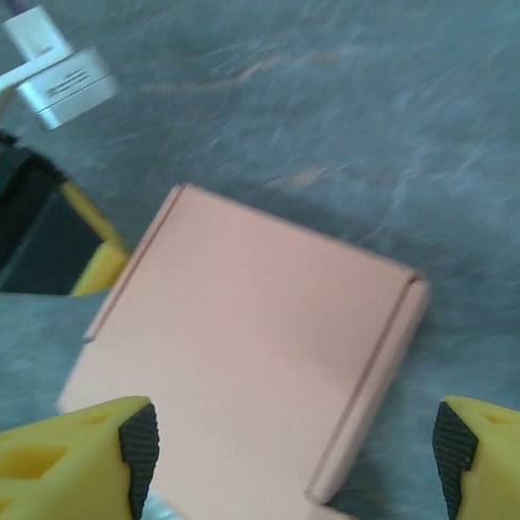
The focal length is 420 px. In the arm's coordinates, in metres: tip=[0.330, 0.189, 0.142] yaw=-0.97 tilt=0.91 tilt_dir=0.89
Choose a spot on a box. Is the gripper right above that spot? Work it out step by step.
Box: at (263, 330)
Going straight down, the gripper lands at: (386, 428)
Offset right in the picture ≈ -0.048 m
Offset up in the picture ≈ 0.043 m
Picture right, in the arm's axes = (cos(yaw), sin(yaw)) = (cos(-0.97), sin(-0.97)) = (0.565, -0.825)
Picture up, in the arm's axes = (-sin(yaw), cos(yaw)) = (0.825, 0.565)
Move = offset right × picture right + offset up × picture up = -0.048 × (0.565, -0.825) + 0.043 × (0.825, 0.565) = (0.008, 0.064) m
New position = tip + move = (0.330, 0.189) + (0.008, 0.064) = (0.338, 0.253) m
Distance to move = √(0.008² + 0.064²) = 0.064 m
Lined up (within 0.02 m)? 0.064 ≥ 0.02, so no
